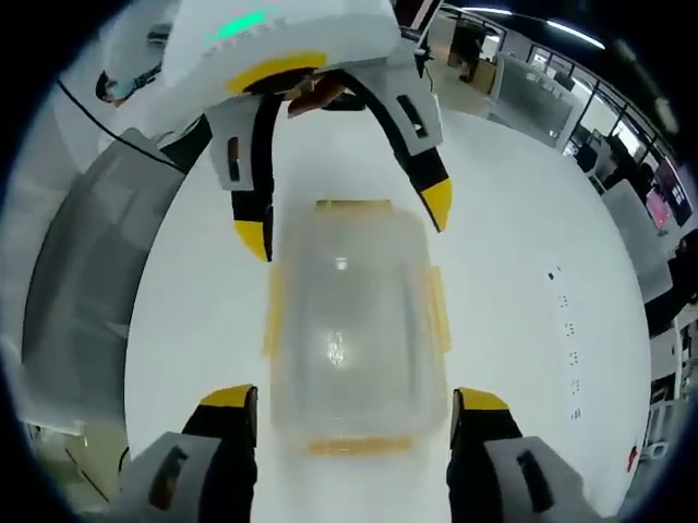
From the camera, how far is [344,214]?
0.267m

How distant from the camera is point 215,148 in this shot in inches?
3.94

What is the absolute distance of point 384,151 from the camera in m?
0.325

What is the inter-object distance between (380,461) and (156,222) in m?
0.449

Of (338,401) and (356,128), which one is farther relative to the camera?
(356,128)

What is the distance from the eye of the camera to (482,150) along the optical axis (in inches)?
13.87

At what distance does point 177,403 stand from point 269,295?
16.7cm

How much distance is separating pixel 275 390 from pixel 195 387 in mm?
92

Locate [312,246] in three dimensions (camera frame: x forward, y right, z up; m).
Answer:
(0.247, -0.042, 0.034)

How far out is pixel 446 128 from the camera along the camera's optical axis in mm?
382

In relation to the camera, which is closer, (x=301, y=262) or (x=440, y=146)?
(x=301, y=262)

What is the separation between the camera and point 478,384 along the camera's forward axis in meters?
0.184

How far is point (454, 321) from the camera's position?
212mm

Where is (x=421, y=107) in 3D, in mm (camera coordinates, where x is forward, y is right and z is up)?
(84, 34, 82)

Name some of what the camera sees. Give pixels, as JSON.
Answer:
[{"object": "grey chair", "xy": [94, 274]}]

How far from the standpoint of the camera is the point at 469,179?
12.08 inches

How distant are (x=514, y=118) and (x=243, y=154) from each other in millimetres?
1220

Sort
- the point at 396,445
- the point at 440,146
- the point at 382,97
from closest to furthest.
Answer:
the point at 382,97, the point at 396,445, the point at 440,146
